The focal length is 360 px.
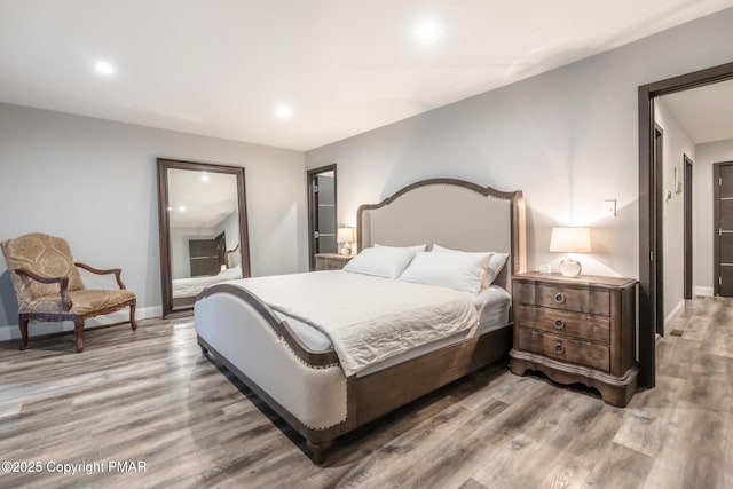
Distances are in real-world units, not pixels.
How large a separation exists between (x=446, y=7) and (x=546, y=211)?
1842mm

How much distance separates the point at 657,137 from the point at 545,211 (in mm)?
1454

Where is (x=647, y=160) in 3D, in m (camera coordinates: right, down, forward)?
(2.00, -0.59, 2.54)

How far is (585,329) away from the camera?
2.46 m

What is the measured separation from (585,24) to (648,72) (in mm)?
616

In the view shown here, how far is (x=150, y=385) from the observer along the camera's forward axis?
2.72 meters

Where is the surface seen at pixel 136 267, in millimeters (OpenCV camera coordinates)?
(-2945, 294, 4586)

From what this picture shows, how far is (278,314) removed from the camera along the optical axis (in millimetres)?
2277

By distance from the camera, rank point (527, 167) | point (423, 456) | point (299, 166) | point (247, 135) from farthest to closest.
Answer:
point (299, 166) → point (247, 135) → point (527, 167) → point (423, 456)

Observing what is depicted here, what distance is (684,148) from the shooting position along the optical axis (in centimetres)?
469

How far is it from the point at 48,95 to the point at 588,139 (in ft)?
16.5

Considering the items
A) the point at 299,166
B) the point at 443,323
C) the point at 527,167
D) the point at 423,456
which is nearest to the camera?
the point at 423,456

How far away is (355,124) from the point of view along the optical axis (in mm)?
4594

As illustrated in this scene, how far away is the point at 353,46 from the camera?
8.70 ft

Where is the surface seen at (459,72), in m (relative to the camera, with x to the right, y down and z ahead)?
(0.81, -1.49, 3.09)

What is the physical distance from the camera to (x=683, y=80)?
93.7 inches

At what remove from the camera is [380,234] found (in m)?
4.54

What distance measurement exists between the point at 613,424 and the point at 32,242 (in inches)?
210

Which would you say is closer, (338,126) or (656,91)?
(656,91)

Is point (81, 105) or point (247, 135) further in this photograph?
point (247, 135)

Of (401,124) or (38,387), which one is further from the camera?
(401,124)

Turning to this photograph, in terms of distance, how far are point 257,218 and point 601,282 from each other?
4.60 m

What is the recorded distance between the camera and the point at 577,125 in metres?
2.90
